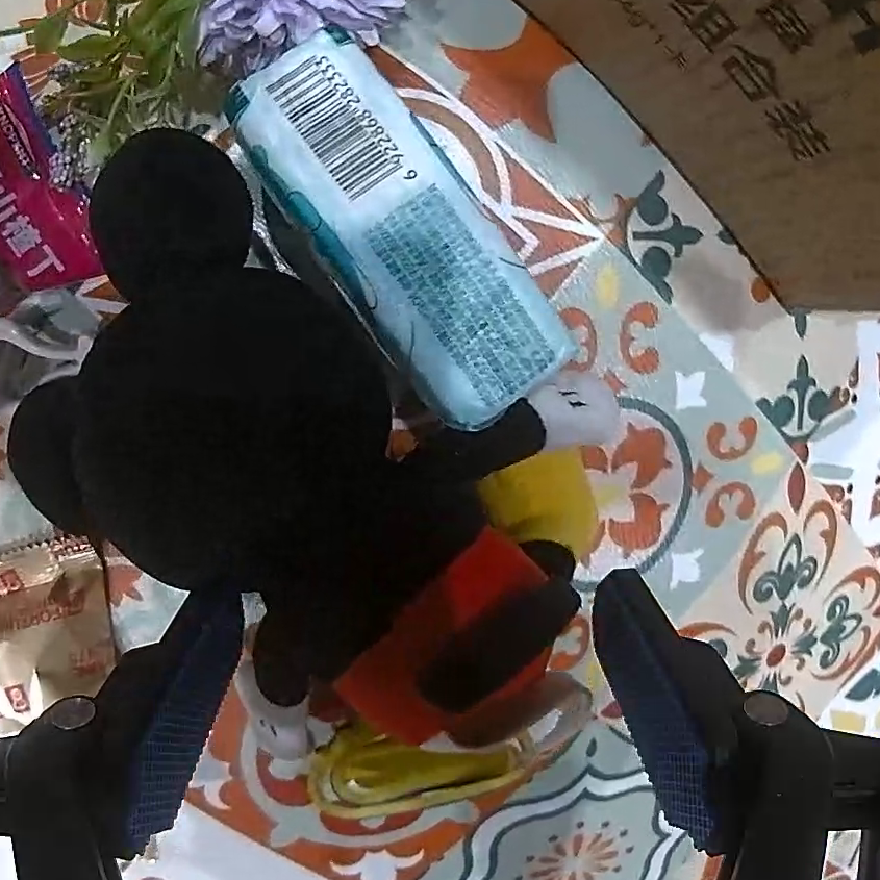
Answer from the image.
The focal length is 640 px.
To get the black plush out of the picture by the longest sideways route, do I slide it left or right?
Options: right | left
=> right
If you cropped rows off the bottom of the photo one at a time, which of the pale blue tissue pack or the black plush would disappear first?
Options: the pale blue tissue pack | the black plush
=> the black plush
